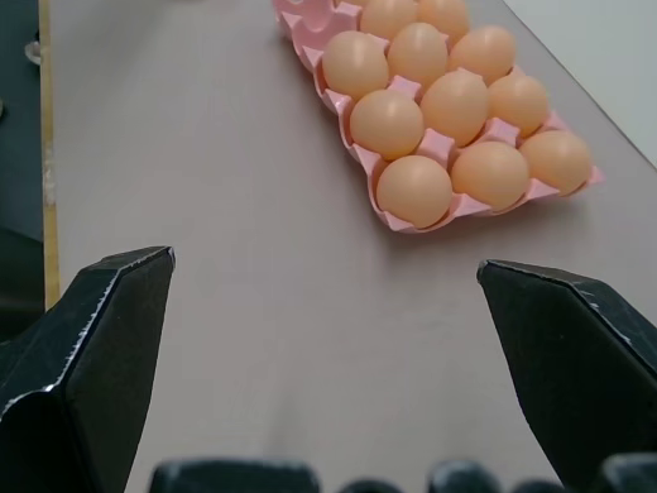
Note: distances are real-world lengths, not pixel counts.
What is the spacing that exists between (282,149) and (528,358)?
0.24 meters

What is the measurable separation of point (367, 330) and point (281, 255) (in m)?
0.06

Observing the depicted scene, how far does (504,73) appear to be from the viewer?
1.096ft

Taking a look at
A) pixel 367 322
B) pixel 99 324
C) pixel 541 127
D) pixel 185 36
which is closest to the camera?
pixel 99 324

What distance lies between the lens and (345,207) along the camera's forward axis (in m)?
0.29

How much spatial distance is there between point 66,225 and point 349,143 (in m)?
0.16

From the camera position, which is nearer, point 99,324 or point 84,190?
point 99,324

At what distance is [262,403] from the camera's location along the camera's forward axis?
21.4 cm

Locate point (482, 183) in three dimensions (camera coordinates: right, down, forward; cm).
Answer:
(8.0, -3.3, 26.6)

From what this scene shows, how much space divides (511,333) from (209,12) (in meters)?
0.38

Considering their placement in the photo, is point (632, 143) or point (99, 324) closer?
point (99, 324)

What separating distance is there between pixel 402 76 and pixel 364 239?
0.11 meters

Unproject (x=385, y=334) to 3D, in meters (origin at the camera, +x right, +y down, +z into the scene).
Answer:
(0.027, 0.042, 0.240)

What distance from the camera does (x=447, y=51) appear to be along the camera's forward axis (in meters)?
0.35

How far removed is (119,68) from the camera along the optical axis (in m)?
0.34

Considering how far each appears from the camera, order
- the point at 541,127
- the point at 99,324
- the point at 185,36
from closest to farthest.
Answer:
the point at 99,324
the point at 541,127
the point at 185,36

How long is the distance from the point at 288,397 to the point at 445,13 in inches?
11.09

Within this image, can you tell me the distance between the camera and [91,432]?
0.196 ft

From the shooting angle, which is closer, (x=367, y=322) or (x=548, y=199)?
(x=367, y=322)

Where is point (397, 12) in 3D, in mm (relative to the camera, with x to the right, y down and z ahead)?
(46, -158, 335)

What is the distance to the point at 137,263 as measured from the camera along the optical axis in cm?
7.9

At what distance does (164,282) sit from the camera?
0.310 ft

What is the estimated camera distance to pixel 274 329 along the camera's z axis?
23.5 centimetres
